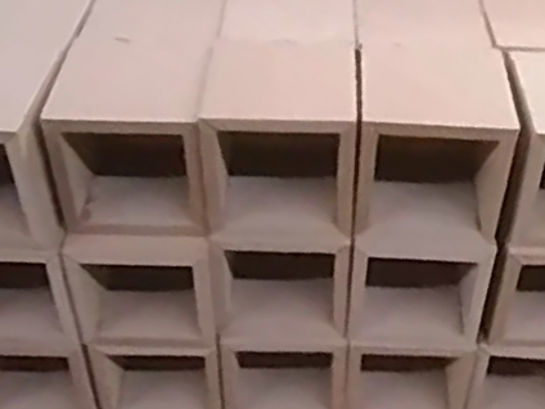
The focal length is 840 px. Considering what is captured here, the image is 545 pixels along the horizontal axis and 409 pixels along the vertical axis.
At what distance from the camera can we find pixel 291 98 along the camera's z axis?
12.96 inches

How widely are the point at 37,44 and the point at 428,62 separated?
170 mm

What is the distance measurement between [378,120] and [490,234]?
75mm

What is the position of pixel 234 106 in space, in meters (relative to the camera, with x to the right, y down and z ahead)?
(-0.014, -0.039, 0.330)

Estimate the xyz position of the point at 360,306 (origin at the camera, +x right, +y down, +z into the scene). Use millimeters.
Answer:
(42, 48, 390)

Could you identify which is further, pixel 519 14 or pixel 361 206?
pixel 519 14

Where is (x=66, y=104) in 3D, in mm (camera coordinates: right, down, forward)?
(-80, -39, 336)

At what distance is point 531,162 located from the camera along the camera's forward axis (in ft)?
1.067

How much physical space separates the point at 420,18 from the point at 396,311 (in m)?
0.138

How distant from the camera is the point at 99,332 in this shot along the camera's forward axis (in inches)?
15.59

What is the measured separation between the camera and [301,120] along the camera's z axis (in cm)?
32.0

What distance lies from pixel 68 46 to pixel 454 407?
0.837 ft

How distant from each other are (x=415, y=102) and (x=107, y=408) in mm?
225

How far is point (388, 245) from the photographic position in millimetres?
357

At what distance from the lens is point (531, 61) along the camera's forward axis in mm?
355

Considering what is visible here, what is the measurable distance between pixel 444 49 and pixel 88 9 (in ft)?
0.537

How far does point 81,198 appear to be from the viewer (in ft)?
1.197

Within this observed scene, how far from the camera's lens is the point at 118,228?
36.5 cm

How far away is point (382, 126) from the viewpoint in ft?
1.048

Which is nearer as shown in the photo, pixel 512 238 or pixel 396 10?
pixel 512 238

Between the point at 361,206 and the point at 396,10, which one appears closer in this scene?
the point at 361,206
